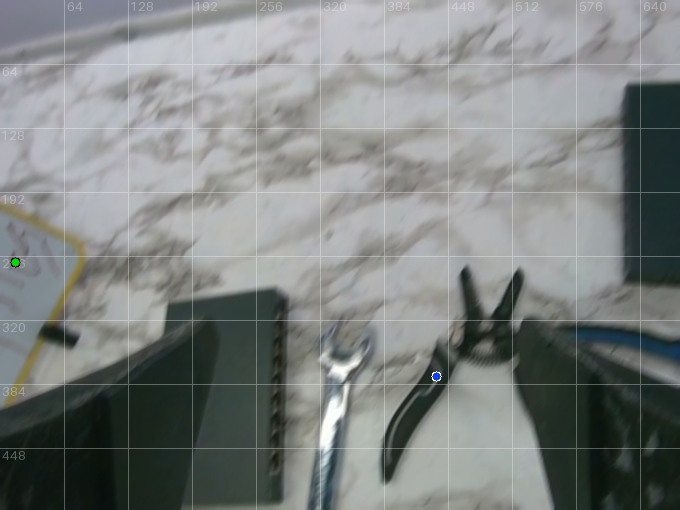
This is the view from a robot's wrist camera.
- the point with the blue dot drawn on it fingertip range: 224 millimetres.
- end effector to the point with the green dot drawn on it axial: 200 millimetres.
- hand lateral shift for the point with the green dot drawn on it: 308 millimetres left.
